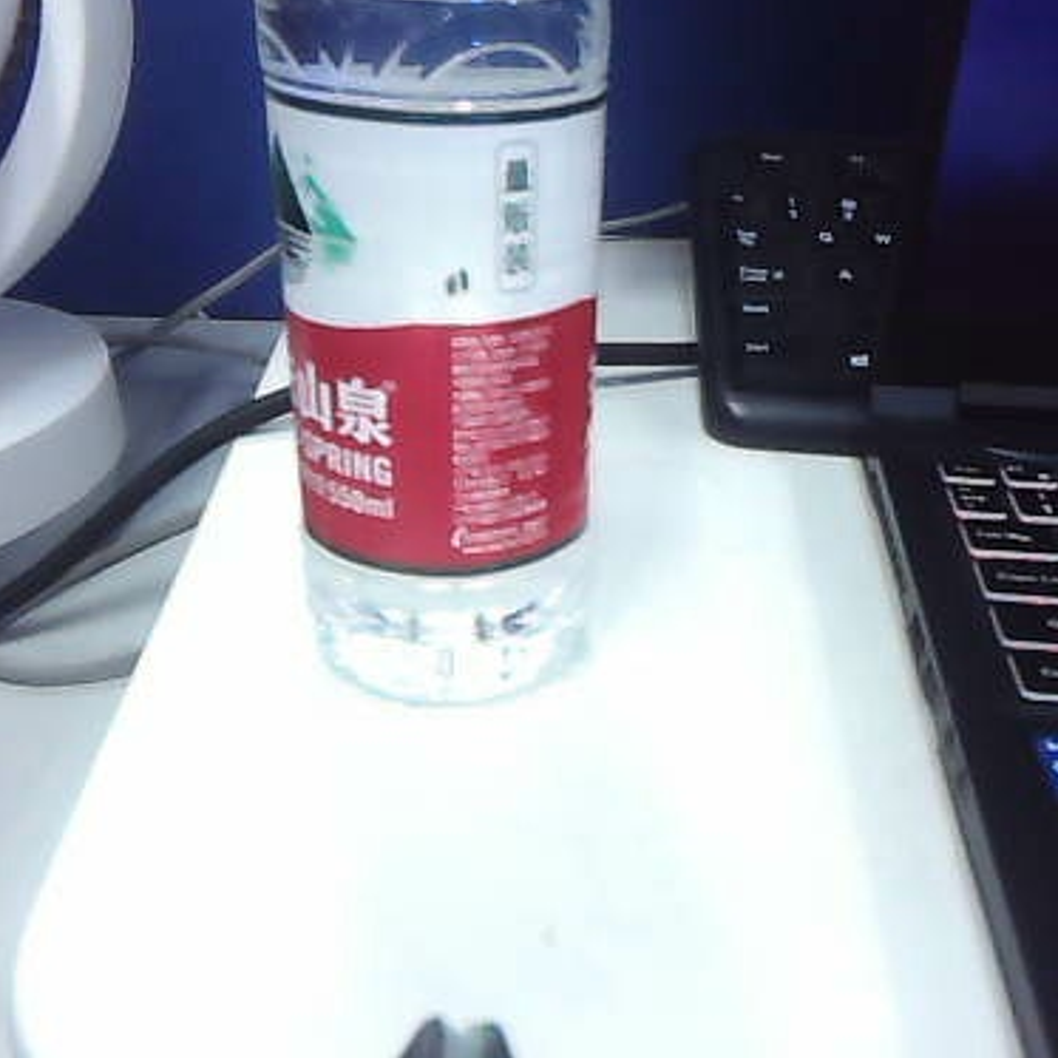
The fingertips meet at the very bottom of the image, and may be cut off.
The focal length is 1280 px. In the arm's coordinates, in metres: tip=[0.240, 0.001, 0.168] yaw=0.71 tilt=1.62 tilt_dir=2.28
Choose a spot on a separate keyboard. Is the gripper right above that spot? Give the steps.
Separate keyboard: at (801, 290)
Spot straight below the gripper: below the image
Offset right in the image ≈ 0.078 m
Offset up in the image ≈ 0.351 m
Image right, in the arm's axes = (cos(yaw), sin(yaw)) = (cos(0.71), sin(0.71)) = (0.758, 0.652)
Image up, in the arm's axes = (-sin(yaw), cos(yaw)) = (-0.652, 0.758)
Move = offset right · image right + offset up · image up = 0.078 · (0.758, 0.652) + 0.351 · (-0.652, 0.758) = (-0.170, 0.317) m
Goal = tip + move = (0.240, 0.001) + (-0.170, 0.317) = (0.070, 0.318) m
Length of the move = √((-0.170)² + 0.317²) = 0.360 m
Lined up (within 0.02 m)? 0.360 ≥ 0.02, so no
